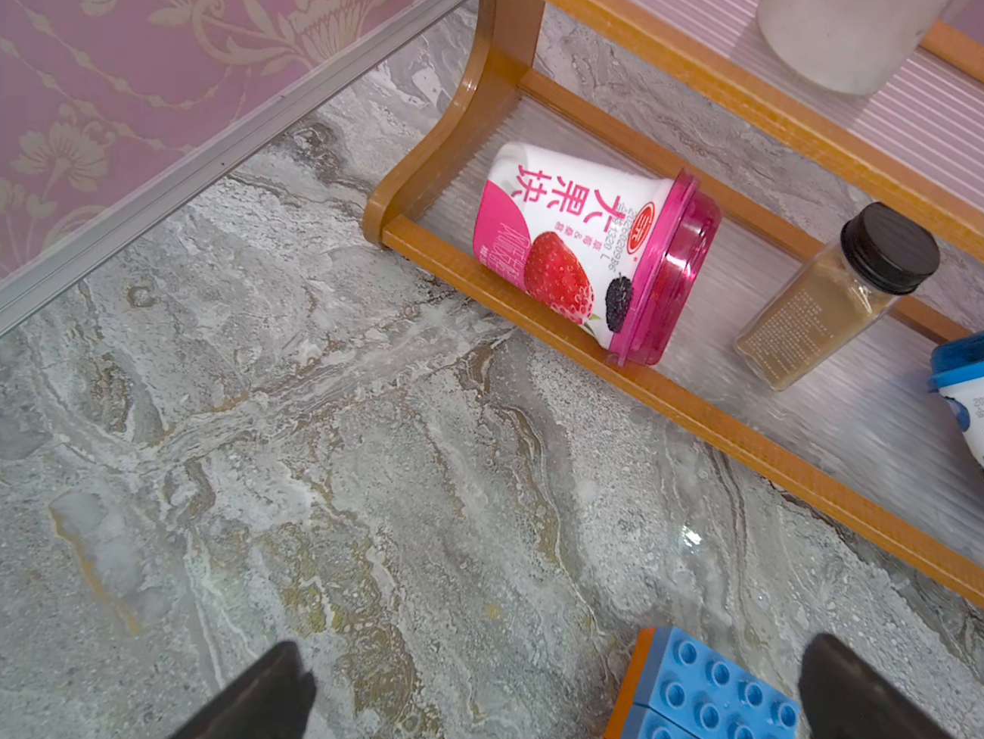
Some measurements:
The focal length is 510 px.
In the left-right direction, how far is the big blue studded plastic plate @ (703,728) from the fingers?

right by 58 millimeters

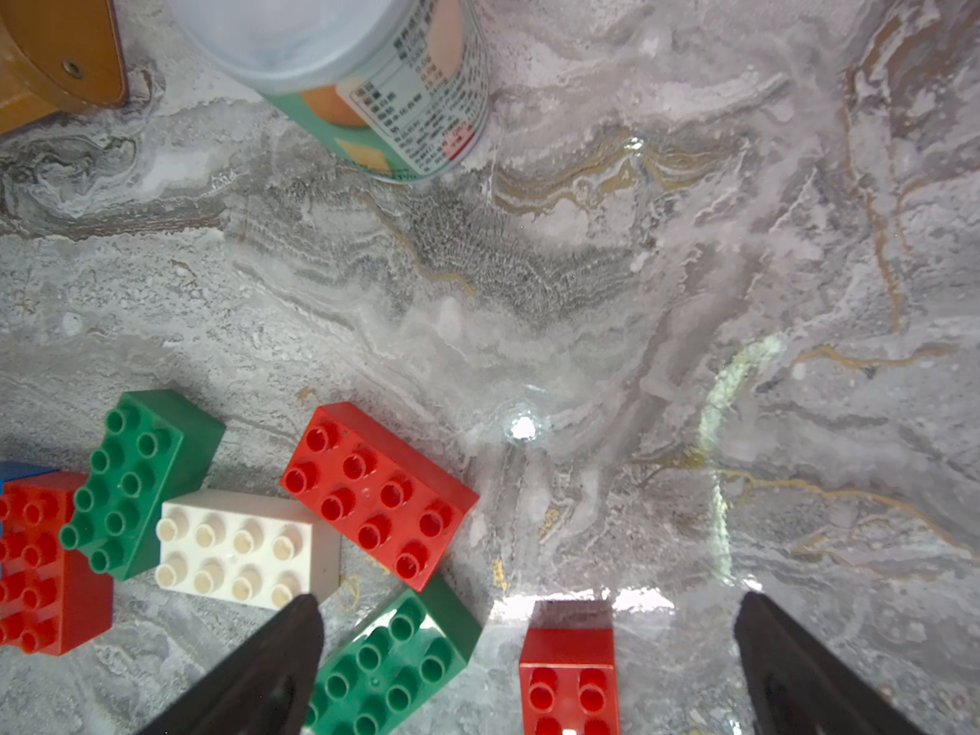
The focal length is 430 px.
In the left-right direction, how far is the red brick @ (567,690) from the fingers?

right by 13 millimeters

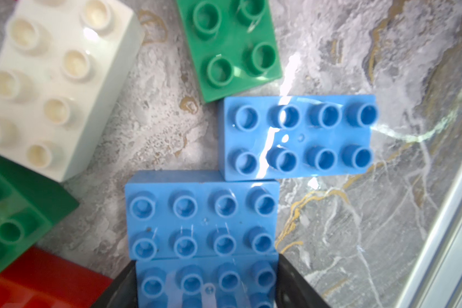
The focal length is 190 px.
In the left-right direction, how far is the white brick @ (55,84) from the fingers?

left by 52 millimeters

